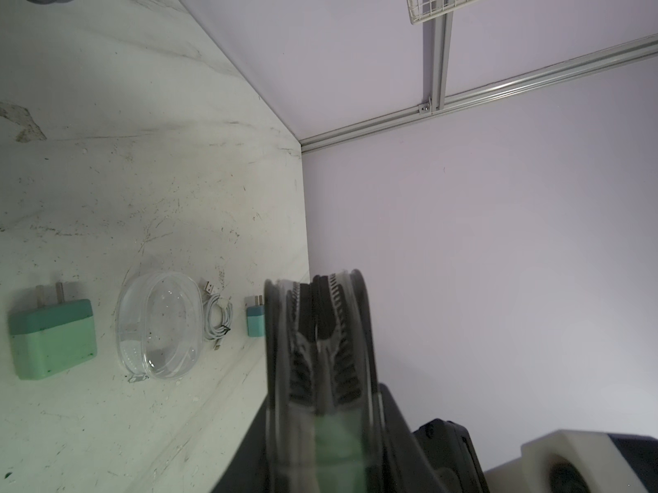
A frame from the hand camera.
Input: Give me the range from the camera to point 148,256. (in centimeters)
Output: 31.2 centimeters, roughly.
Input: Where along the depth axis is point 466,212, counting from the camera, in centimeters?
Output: It's roughly 70.2 centimeters from the lens.
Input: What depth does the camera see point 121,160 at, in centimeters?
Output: It's roughly 29.6 centimeters from the lens.
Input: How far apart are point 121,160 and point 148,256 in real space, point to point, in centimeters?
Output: About 9.9 centimeters.
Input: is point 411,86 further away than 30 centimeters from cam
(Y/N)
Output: Y
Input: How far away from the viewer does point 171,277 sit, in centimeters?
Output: Somewhere near 32.8 centimeters.
